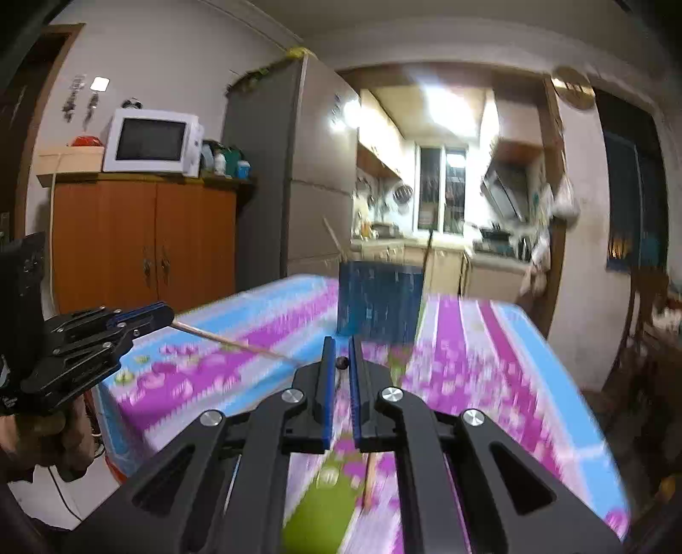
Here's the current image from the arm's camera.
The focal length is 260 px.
The range offset of the grey fridge at (273,183) beyond the orange cabinet at (141,239) is 37.8 centimeters.
In the comparison between point (278,310) and point (520,192), the closer to the camera is point (278,310).
The camera sees the microwave at (151,143) at a depth of 64.3 centimeters.
Point (507,416) lies at roughly 24.2 centimeters from the camera.
The segment joining the orange cabinet at (141,239) and point (401,227) has a length of 337.3 centimeters.
